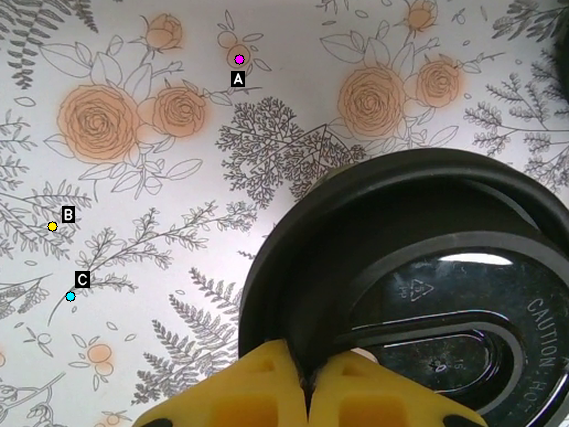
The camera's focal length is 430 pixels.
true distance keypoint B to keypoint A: 13.4 cm
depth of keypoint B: 23.2 cm
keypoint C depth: 24.1 cm
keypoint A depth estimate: 22.9 cm
